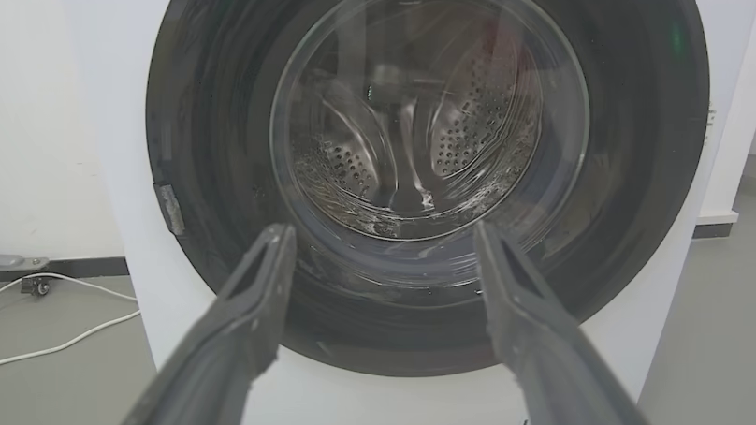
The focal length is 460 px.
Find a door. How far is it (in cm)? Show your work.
Position in the image: (209, 71)
Opposite edges: (146, 130), (704, 130)
Apparent size = 704 - 146 = 558 px
Actual size ~ 48.2 cm
Depth = focal length * actual size / apparent size = 460 * 48.2 / 558 = 39.7 cm
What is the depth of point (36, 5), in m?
0.850
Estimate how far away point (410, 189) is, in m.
0.514
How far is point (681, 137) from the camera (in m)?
0.410
